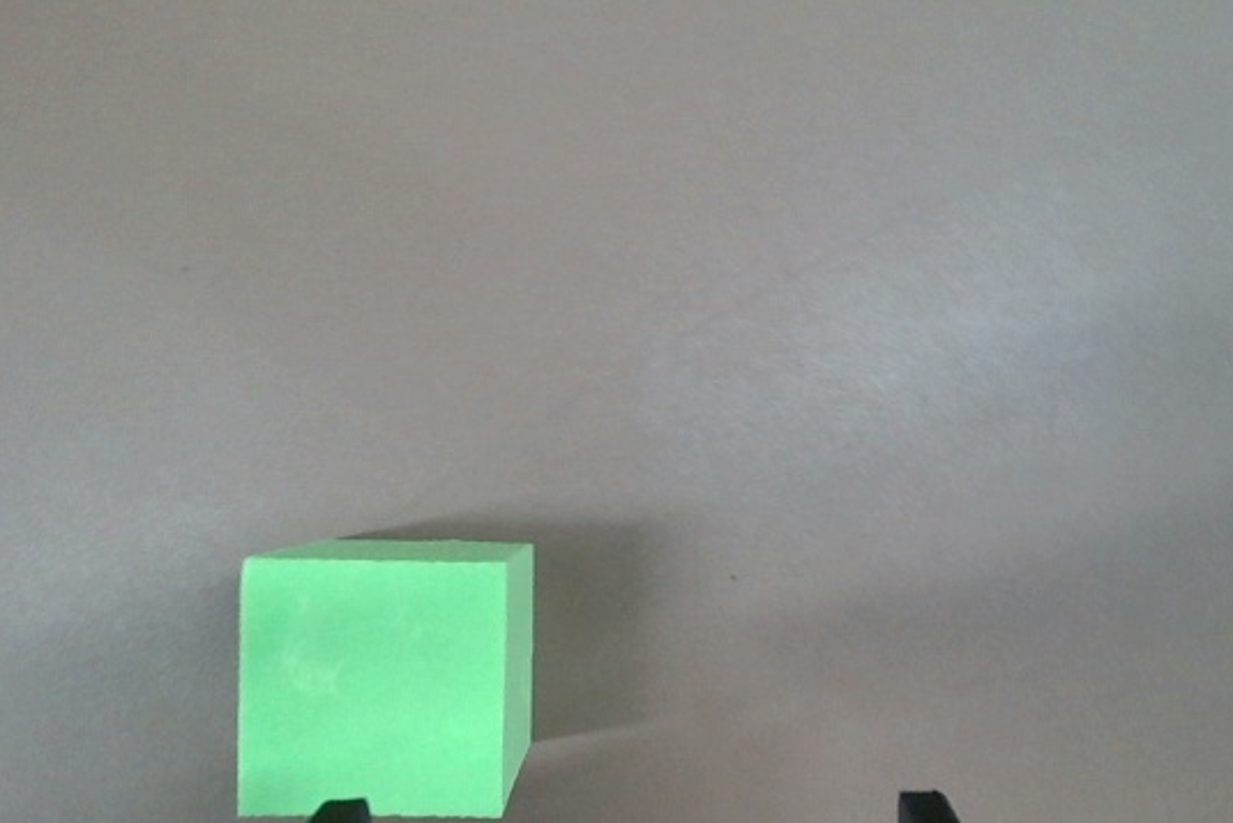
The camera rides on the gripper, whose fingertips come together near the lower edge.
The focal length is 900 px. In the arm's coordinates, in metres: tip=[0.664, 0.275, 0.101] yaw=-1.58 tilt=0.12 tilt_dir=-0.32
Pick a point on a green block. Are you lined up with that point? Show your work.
Green block: pixel (383, 660)
Where the gripper would land: (647, 680)
Offset right in the picture ≈ -0.059 m
Offset up in the picture ≈ 0.020 m
Picture right, in the arm's axes = (cos(yaw), sin(yaw)) = (cos(-1.58), sin(-1.58)) = (-0.009, -1.000)
Picture up, in the arm's axes = (-sin(yaw), cos(yaw)) = (1.000, -0.009)
Move = offset right × picture right + offset up × picture up = -0.059 × (-0.009, -1.000) + 0.020 × (1.000, -0.009) = (0.021, 0.059) m
New position = tip + move = (0.664, 0.275) + (0.021, 0.059) = (0.685, 0.334) m
Length of the move = √(0.021² + 0.059²) = 0.063 m
Lined up (within 0.02 m)? 0.063 ≥ 0.02, so no
